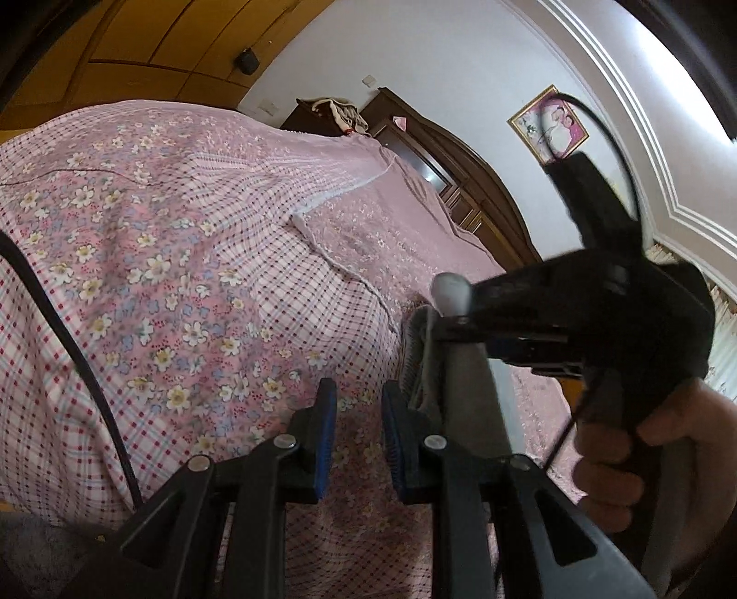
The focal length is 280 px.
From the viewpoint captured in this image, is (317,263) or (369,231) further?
(369,231)

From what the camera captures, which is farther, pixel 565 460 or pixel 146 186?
pixel 565 460

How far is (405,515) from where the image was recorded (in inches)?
5.22

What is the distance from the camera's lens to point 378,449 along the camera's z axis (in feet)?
0.480

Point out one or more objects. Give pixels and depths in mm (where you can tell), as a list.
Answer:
- dark wooden headboard (460, 166): 1865 mm
- ribbed grey waistband (417, 355): 224 mm
- black cable (69, 332)
- bedspread (184, 276): 102 mm

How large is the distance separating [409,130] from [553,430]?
2149 millimetres

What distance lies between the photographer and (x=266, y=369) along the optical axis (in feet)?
0.433

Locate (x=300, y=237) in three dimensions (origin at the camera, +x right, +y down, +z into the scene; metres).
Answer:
(-0.045, -0.063, 0.219)

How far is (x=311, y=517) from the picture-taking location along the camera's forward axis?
0.351 ft

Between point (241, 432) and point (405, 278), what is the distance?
280 mm

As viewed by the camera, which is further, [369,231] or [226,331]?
[369,231]

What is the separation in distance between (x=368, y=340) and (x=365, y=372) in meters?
0.026

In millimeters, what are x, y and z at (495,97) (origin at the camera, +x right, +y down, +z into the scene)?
(1142, -1764, 1562)

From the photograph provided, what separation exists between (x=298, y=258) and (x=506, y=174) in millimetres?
2372

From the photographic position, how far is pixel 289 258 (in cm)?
19.6

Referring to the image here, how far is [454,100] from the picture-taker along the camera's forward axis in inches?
65.18

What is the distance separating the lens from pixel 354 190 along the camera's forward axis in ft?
1.536

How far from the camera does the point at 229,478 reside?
6.2cm
